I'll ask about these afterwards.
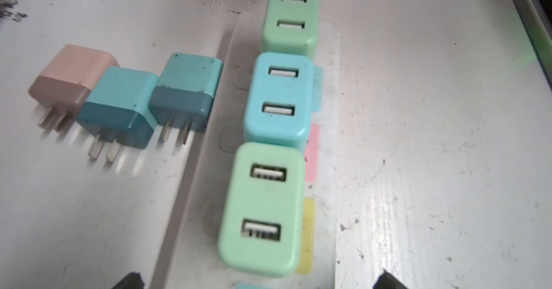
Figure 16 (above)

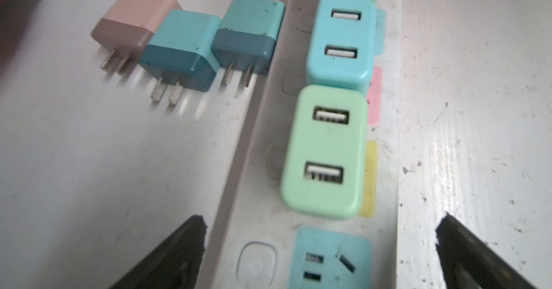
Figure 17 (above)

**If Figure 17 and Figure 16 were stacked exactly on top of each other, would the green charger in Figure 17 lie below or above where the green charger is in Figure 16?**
above

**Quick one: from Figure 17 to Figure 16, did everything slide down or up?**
down

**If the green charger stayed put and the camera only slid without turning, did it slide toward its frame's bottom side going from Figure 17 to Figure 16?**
no

